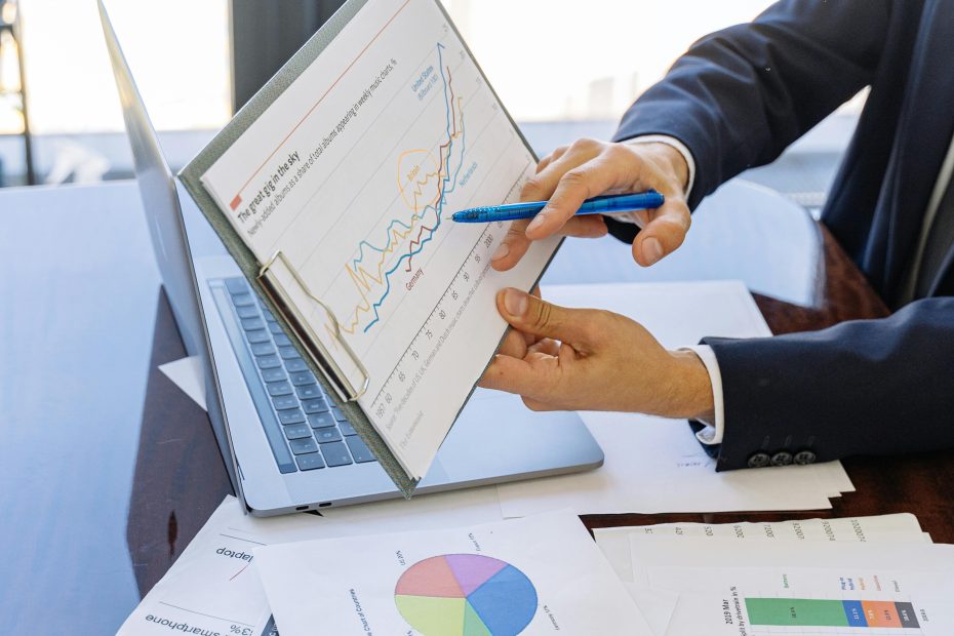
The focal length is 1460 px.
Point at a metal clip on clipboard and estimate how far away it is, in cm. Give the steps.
Pixel: (310, 333)
Edges: (266, 263), (359, 397)
Span in the image = √((359 − 266)² + (397 − 263)²) = 163 px
Real span ≈ 9.5 cm
Distance from the camera = focal length × real span ÷ span in the image = 1460 × 9.5 ÷ 163 = 85.1 cm
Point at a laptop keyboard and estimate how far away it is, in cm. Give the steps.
Pixel: (288, 392)
Edges: (223, 281), (331, 466)
Span in the image = √((331 − 223)² + (466 − 281)²) = 214 px
Real span ≈ 15.6 cm
Distance from the camera = focal length × real span ÷ span in the image = 1460 × 15.6 ÷ 214 = 106.4 cm
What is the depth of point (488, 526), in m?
0.997
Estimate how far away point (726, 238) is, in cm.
142.2
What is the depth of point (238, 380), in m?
1.088
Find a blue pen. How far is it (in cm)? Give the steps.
Pixel: (584, 208)
Edges: (450, 216), (664, 198)
Span in the image = √((664 − 450)² + (216 − 198)²) = 215 px
Real span ≈ 15.6 cm
Distance from the camera = focal length × real span ÷ span in the image = 1460 × 15.6 ÷ 215 = 105.9 cm
